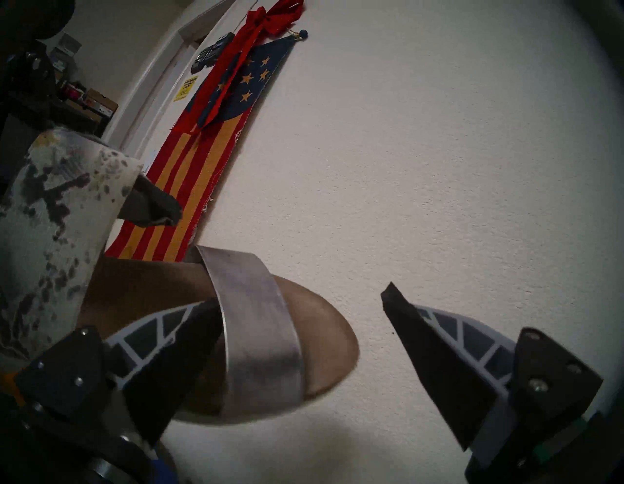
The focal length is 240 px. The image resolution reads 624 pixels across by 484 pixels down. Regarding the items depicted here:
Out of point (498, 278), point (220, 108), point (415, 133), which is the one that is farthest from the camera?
point (220, 108)

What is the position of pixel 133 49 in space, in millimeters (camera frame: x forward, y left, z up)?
(1602, 1506, 1610)

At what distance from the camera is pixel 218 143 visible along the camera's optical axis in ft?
1.68

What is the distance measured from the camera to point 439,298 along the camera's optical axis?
23.1 centimetres

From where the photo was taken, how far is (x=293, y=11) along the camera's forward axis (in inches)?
22.33

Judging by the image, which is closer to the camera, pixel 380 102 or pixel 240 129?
pixel 380 102

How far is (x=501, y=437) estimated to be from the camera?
4.2cm

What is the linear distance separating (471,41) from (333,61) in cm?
24.7

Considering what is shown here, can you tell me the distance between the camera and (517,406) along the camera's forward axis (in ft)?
0.13

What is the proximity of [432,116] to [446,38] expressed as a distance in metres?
0.17

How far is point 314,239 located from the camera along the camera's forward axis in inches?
12.83

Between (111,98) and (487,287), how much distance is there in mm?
2556

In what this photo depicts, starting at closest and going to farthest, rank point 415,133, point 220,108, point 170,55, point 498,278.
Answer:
point 498,278 < point 415,133 < point 220,108 < point 170,55

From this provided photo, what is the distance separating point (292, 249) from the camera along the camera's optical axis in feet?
1.11

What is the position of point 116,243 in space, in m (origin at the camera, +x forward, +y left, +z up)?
(0.594, 0.532, -0.018)

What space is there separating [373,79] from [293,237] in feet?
0.94

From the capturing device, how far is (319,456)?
9.25 inches

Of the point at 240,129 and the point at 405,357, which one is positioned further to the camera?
the point at 240,129

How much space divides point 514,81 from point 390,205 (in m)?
0.24

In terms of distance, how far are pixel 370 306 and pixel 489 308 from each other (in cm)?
11.9

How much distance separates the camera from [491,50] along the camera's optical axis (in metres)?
0.27

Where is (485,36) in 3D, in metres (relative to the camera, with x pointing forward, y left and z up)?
(0.279, -0.275, 0.312)

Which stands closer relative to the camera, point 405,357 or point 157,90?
point 405,357
